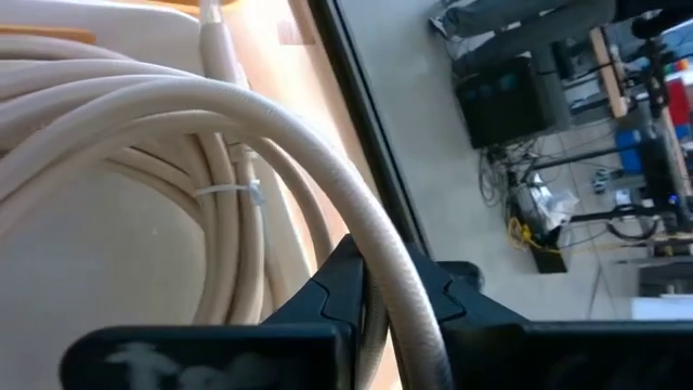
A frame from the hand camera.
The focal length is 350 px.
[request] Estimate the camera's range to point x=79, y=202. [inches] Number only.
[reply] 5.7
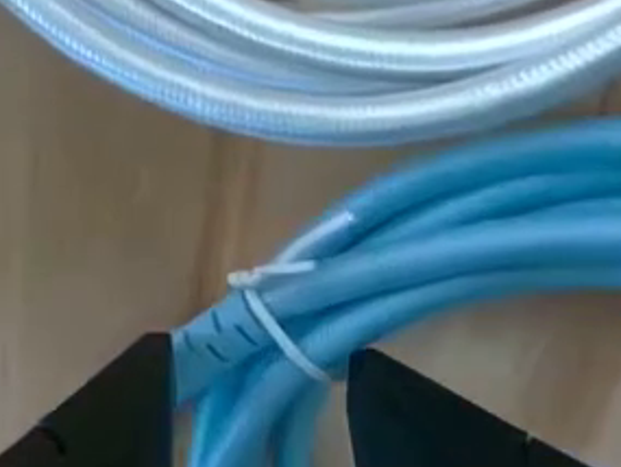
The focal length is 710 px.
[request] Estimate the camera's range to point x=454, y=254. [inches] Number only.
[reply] 4.0
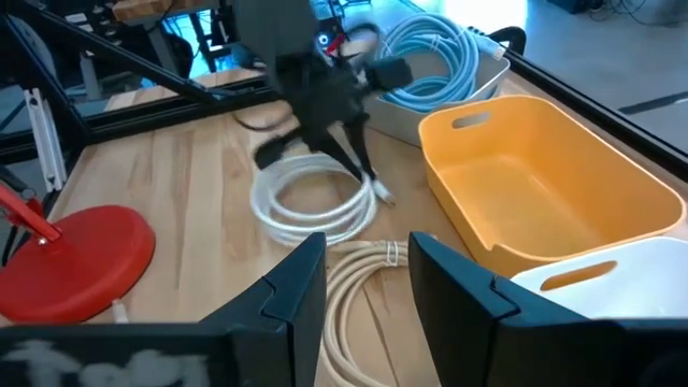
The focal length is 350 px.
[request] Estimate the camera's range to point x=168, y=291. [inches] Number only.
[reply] 13.5
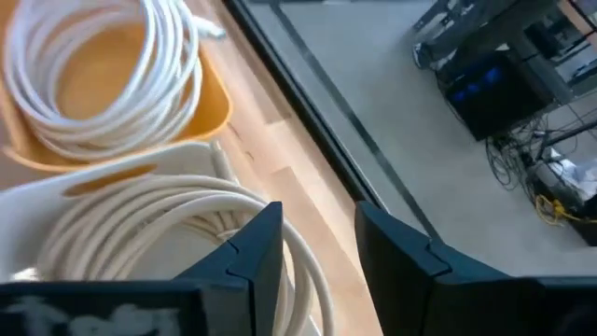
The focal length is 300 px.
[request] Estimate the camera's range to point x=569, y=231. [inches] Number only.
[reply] 88.8
